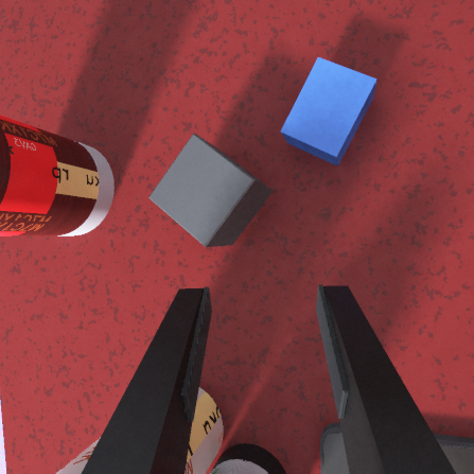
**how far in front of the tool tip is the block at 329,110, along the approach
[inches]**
Still 4.2 inches.

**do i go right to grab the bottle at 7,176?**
nope

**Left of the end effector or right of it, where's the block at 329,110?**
Right, judging by the image.

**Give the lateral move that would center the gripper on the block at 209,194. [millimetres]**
Something like 27 millimetres to the left.

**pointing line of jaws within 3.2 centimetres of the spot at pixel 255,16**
nope

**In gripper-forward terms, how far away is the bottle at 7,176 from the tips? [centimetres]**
Estimated 7.8 centimetres.

